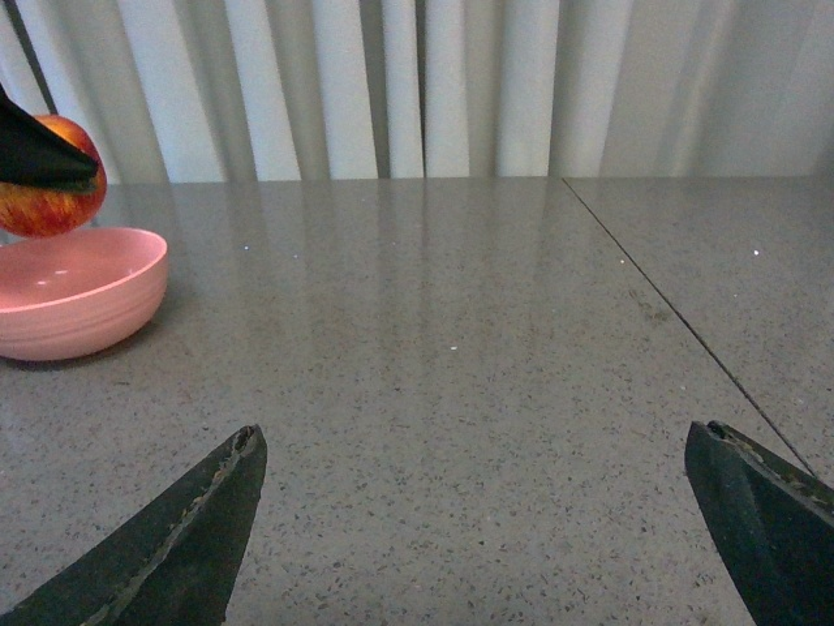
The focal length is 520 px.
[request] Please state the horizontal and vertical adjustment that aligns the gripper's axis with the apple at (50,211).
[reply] Left 8.3 in / down 0.8 in
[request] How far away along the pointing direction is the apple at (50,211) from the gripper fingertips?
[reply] Approximately 7.7 in
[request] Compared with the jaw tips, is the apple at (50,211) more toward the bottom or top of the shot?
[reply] Top
